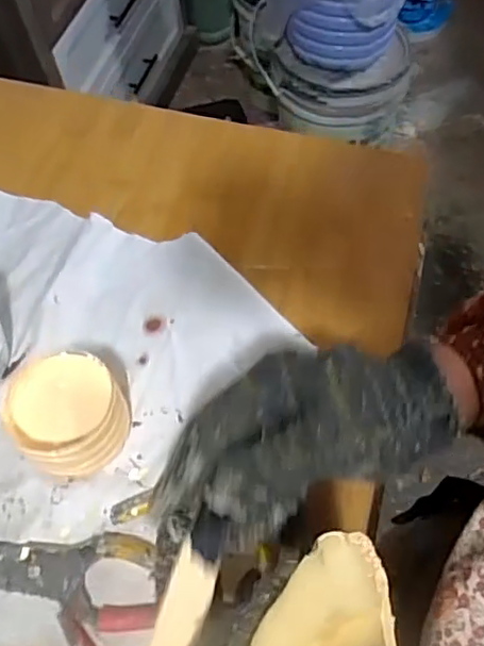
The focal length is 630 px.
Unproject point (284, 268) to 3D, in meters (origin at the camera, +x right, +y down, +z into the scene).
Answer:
(0.034, -0.044, 0.477)

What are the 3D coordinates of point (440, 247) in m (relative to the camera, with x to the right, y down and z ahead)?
(0.487, -0.189, 1.481)

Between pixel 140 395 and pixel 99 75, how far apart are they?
117.9 cm

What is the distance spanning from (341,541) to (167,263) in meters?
0.281

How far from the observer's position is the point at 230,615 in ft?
0.821

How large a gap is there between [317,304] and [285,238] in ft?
0.196

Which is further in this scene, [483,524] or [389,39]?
[389,39]

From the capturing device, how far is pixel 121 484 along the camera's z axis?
1.331 feet

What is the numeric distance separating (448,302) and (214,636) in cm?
121.4

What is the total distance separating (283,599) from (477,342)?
15.7cm

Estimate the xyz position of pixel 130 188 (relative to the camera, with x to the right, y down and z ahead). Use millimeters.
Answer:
(-91, -114, 523)

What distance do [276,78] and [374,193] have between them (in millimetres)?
893

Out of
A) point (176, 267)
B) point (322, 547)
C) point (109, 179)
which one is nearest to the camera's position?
point (322, 547)

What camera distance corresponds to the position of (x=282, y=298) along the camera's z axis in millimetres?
468

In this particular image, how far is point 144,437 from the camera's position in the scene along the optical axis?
42.1cm

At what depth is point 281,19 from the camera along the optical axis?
1.216 m

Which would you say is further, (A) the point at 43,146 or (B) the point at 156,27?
(B) the point at 156,27

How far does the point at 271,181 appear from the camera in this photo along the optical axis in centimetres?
49.2

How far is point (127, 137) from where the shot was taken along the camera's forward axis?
1.795 feet

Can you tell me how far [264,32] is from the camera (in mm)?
1259

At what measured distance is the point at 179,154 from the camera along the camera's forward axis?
52.9cm

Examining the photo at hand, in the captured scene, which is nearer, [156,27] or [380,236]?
[380,236]

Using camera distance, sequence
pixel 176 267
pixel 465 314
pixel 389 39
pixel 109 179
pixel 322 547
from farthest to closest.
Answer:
pixel 389 39
pixel 109 179
pixel 176 267
pixel 465 314
pixel 322 547
